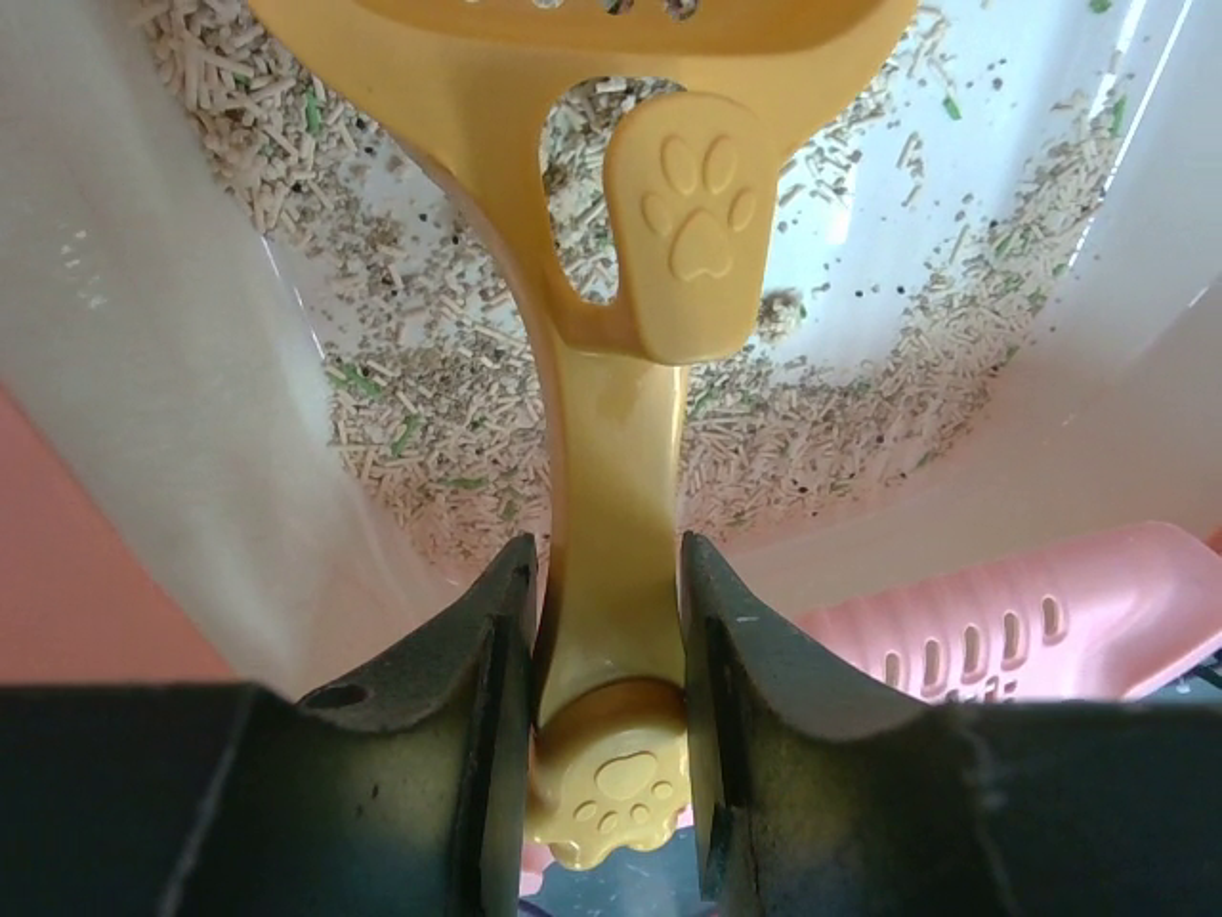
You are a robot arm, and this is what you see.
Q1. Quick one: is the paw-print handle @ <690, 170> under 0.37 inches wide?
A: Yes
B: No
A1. B

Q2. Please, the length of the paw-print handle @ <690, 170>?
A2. 1.2 inches

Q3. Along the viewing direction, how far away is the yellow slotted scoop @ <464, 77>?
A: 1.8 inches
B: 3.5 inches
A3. B

